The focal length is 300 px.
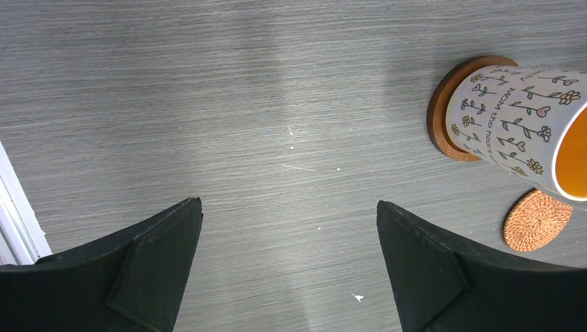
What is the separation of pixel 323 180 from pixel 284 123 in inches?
2.94

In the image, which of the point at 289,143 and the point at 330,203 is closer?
the point at 289,143

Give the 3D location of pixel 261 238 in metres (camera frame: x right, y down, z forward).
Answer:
(-0.035, 0.077, 0.329)

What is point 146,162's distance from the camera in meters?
0.28

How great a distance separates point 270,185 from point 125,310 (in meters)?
0.23

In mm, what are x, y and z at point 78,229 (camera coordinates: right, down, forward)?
(-209, 60, 288)

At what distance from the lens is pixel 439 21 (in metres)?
0.28

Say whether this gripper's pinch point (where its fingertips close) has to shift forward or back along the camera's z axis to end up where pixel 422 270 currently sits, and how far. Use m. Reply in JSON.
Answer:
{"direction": "back", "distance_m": 0.053}

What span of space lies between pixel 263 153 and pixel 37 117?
0.19 meters

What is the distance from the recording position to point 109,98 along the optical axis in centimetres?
25.0

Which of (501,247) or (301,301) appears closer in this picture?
(301,301)

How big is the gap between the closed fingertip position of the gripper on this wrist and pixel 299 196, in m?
0.17

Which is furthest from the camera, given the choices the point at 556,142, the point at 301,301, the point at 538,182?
the point at 301,301

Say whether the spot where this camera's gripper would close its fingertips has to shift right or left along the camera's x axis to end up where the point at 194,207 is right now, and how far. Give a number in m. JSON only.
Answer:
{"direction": "left", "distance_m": 0.043}

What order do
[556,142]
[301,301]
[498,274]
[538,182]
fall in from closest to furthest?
[498,274] → [556,142] → [538,182] → [301,301]

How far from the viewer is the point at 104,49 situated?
23.6 cm

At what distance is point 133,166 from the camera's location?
27.5 centimetres

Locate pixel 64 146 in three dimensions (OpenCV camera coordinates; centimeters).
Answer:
(-19.9, -1.8, 25.8)

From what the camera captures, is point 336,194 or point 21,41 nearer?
point 21,41

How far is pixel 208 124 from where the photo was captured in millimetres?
273

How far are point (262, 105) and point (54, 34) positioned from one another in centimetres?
16.8

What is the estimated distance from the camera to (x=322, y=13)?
255 mm

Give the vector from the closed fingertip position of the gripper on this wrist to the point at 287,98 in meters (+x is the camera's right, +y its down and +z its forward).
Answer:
(-0.003, -0.082, 0.127)

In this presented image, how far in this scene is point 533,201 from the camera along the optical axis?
373 millimetres

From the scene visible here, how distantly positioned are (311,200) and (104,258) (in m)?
0.26

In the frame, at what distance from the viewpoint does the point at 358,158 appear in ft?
1.03

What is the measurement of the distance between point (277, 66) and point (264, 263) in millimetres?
215
